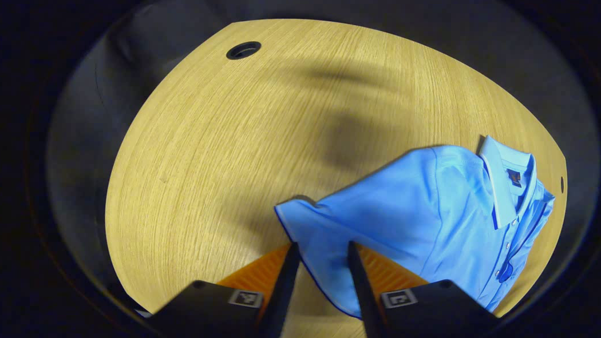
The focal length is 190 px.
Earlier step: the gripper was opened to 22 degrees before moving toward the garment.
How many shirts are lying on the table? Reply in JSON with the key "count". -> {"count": 1}
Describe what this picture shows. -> A gripper with black and orange fingers is over a wood-grain table, where a blue collared shirt is lying.
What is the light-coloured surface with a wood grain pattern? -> a wooden tabletop
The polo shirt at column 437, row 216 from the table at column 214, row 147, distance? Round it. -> Roughly 24 cm.
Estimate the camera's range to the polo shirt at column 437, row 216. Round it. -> Roughly 13 cm.
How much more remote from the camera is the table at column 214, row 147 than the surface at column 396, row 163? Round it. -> Roughly 3 cm.
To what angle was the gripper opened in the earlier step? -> The gripper was opened to 22 degrees.
